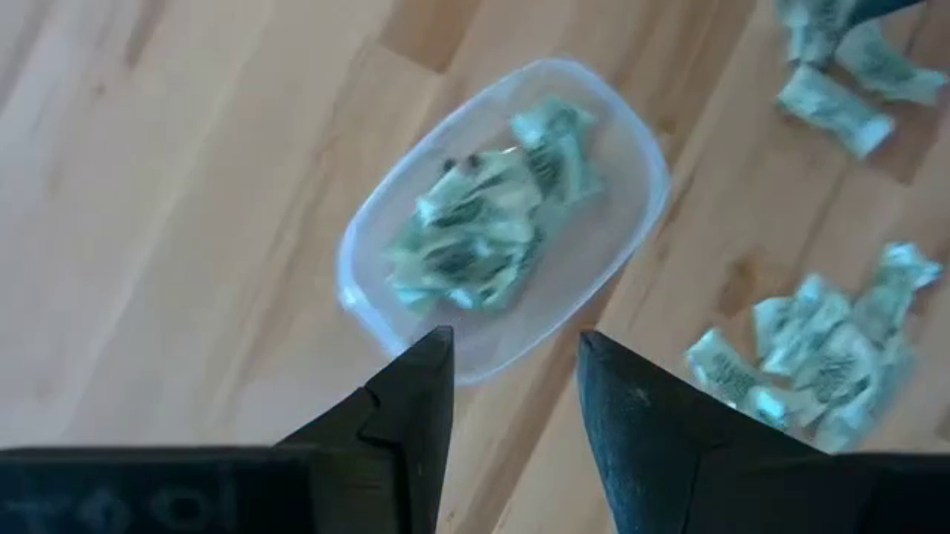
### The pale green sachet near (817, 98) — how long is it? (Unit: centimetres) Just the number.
6.1

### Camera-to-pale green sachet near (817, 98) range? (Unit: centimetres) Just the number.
26.1

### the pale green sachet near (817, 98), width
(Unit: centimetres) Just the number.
2.3

